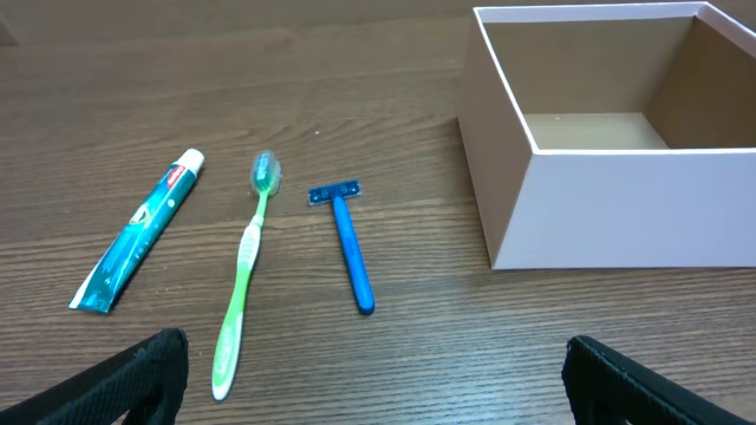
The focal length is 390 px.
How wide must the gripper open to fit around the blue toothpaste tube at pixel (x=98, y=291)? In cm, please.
2.2

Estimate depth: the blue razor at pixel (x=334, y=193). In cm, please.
30.6

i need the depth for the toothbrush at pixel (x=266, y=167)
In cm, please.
30.7

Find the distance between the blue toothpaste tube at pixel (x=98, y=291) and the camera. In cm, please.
24.5

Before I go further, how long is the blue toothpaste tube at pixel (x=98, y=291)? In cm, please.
14.6

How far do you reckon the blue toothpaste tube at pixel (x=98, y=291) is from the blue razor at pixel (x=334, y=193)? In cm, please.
17.1

